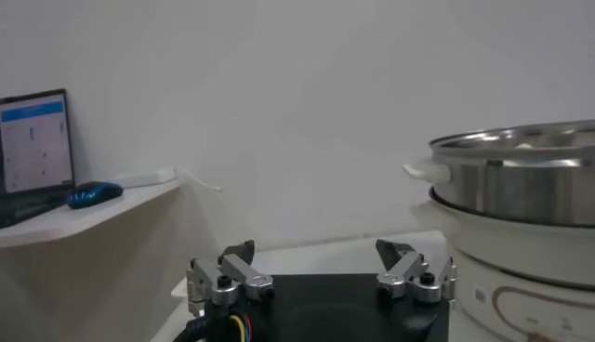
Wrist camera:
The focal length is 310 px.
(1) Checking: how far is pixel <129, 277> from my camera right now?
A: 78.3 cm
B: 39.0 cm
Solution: A
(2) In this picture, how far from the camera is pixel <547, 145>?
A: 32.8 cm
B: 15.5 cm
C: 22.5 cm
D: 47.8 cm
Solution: D
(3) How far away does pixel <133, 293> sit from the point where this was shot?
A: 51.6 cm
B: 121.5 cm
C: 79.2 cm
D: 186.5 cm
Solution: C
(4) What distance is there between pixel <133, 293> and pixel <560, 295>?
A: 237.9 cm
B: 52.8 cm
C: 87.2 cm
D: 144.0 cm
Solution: C
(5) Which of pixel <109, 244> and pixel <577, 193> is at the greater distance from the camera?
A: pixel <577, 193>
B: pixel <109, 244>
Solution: B
